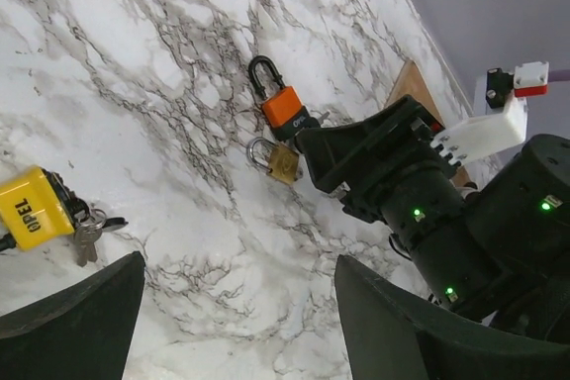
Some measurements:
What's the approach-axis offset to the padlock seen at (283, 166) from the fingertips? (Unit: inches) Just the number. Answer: 8.7
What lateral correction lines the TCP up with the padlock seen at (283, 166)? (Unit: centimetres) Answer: 3.5 to the right
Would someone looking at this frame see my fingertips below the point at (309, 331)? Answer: no
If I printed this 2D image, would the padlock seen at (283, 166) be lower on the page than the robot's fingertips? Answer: no
